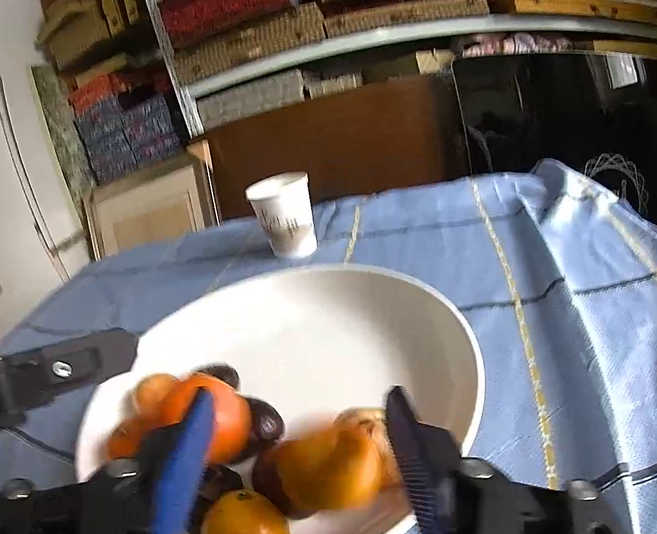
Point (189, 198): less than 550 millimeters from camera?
no
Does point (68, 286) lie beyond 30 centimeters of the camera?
yes
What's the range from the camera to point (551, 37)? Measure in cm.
approx. 97.1 centimeters
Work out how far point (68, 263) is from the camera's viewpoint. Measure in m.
approx. 1.352 meters
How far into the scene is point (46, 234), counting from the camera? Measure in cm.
approx. 124.7 centimeters
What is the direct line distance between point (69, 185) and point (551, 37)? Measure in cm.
approx. 198.8 centimeters
